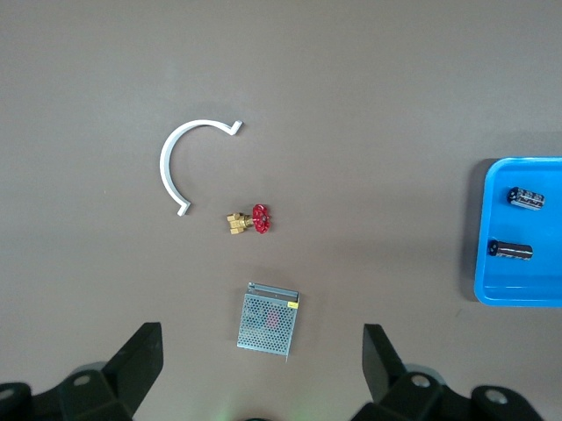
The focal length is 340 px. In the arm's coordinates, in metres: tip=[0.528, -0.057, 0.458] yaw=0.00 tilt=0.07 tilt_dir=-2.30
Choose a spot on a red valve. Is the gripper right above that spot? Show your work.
Red valve: pixel (260, 217)
Where the gripper would land: (290, 211)
Gap right in the image ≈ -0.051 m
Gap up in the image ≈ -0.003 m
Image right, in the arm's axes = (cos(yaw), sin(yaw)) = (cos(0.00), sin(0.00)) = (1.000, 0.000)
Image up, in the arm's axes = (-sin(yaw), cos(yaw)) = (0.000, 1.000)
Move = gap right · image right + gap up · image up = -0.051 · (1.000, 0.000) + (-0.003) · (0.000, 1.000) = (-0.051, -0.003) m
New position = tip + move = (0.528, -0.057) + (-0.051, -0.003) = (0.477, -0.060) m
Distance to move = √((-0.051)² + (-0.003)²) = 0.051 m
Lined up (within 0.02 m)? 0.051 ≥ 0.02, so no
